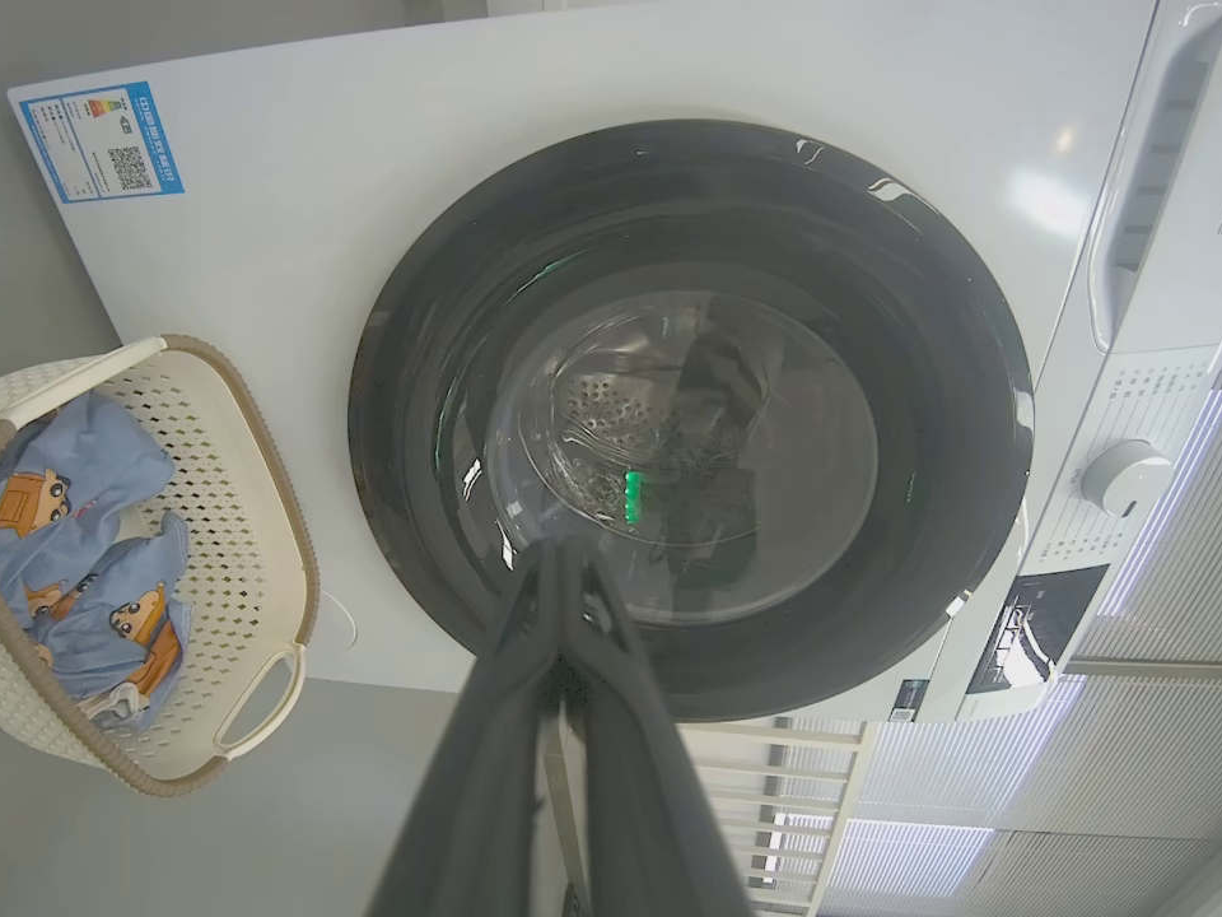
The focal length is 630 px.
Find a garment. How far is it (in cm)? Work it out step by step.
Location: (116, 625)
Edges: (93, 571), (180, 667)
Apparent span = √((180 − 93)² + (667 − 571)²) = 130 px
Actual span ≈ 10.0 cm
Depth = focal length × actual span / apparent span = 630 × 10.0 / 130 = 48.5 cm
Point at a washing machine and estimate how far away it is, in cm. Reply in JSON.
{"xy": [738, 288], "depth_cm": 40.8}
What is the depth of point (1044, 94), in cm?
32.0
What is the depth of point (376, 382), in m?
0.436
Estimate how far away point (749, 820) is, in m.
1.983
